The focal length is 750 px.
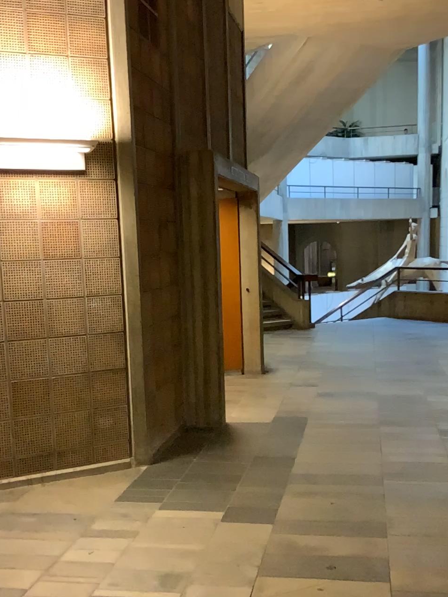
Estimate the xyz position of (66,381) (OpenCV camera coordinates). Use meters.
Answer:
(-1.03, 0.54, 4.91)

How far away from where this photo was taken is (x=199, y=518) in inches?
162

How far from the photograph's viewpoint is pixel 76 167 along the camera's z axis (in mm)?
4855

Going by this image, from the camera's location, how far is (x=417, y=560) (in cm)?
345

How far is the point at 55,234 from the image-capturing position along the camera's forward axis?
484 centimetres

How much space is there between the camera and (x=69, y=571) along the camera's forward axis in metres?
3.52

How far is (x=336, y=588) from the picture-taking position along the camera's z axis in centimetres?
321

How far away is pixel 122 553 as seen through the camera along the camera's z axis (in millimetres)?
3689

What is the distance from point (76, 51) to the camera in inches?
191

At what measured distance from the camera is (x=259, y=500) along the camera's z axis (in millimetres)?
4356

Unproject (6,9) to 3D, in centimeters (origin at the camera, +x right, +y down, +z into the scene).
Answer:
(-131, -174, 463)
